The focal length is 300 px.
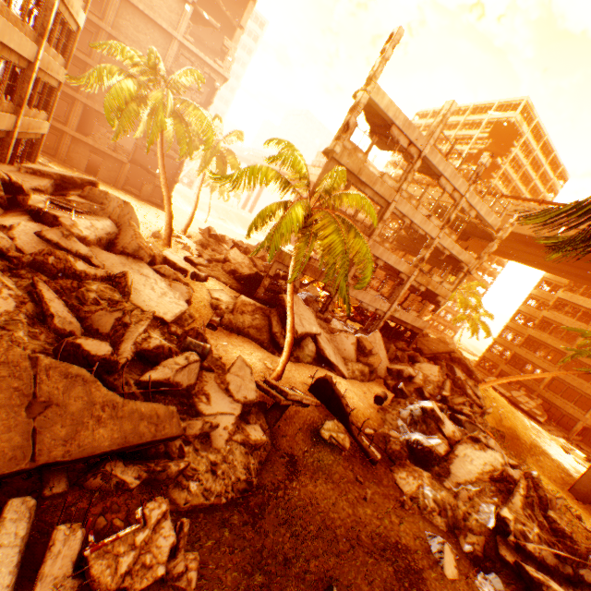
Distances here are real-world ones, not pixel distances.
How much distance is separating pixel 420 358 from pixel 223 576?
65.2 feet

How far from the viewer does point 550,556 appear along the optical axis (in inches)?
333

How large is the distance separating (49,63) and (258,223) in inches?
537

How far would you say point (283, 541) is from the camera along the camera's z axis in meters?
6.80

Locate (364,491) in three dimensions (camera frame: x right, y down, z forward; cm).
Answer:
(214, 610, 919)

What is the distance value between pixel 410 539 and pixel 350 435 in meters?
3.41

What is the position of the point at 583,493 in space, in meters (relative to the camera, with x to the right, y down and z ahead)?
(22.43, 15.45, 23.05)

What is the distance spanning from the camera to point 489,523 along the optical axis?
934 centimetres

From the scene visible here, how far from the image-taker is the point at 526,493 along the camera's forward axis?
35.0 feet

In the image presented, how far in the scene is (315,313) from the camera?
60.4 ft

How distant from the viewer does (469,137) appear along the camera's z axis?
55.7 meters

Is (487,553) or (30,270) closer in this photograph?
(30,270)

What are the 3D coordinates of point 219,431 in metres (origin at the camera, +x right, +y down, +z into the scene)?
(-2.03, 3.63, 7.88)

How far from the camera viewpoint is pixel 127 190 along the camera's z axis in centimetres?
3139

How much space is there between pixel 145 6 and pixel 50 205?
27186 millimetres

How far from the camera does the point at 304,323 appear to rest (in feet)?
50.3

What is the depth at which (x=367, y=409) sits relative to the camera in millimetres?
13727

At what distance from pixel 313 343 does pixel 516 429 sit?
80.5 feet

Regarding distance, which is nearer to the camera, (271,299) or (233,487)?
(233,487)

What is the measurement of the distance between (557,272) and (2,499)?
46.2 metres

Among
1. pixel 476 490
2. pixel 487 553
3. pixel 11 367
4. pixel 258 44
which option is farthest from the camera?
pixel 258 44

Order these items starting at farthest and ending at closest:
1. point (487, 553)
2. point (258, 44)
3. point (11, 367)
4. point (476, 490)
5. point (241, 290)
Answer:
point (258, 44) → point (241, 290) → point (476, 490) → point (487, 553) → point (11, 367)

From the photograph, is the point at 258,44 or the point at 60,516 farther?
the point at 258,44
